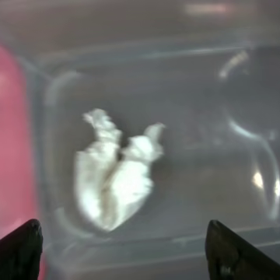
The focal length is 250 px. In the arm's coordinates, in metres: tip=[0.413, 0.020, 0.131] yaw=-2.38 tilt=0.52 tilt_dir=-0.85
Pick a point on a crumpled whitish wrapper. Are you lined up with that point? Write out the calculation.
Crumpled whitish wrapper: at (114, 183)
Spot straight below the gripper: (120, 193)
Error right in the image ≈ -0.005 m
Error up in the image ≈ 0.009 m
Image right, in the arm's axes = (cos(yaw), sin(yaw)) = (cos(-2.38), sin(-2.38)) = (-0.724, -0.690)
Image up, in the arm's axes = (-sin(yaw), cos(yaw)) = (0.690, -0.724)
Move = error right × image right + error up × image up = -0.005 × (-0.724, -0.690) + 0.009 × (0.690, -0.724) = (0.010, -0.003) m
Goal = tip + move = (0.413, 0.020) + (0.010, -0.003) = (0.423, 0.017) m
Length of the move = √(0.010² + (-0.003)²) = 0.010 m
Lined up (within 0.02 m)? 0.010 < 0.02, so yes
